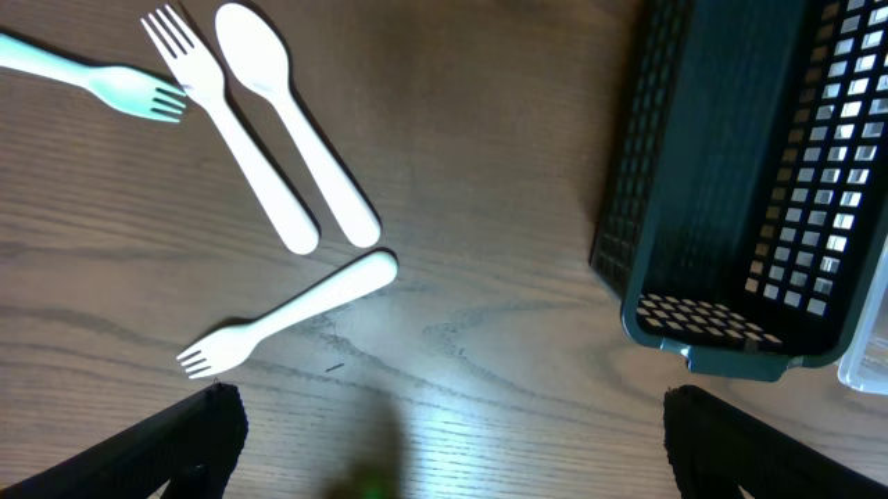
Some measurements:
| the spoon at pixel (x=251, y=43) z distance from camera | 0.264 metres |
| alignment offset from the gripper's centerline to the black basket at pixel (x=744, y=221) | 0.203 metres right / 0.044 metres down |
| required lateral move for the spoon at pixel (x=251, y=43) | Left |
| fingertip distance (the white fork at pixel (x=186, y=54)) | 0.274 metres |
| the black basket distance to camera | 0.305 metres |
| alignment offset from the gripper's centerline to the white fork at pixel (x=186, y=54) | 0.155 metres left / 0.060 metres up |
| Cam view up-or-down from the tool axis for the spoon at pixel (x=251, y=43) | Up |
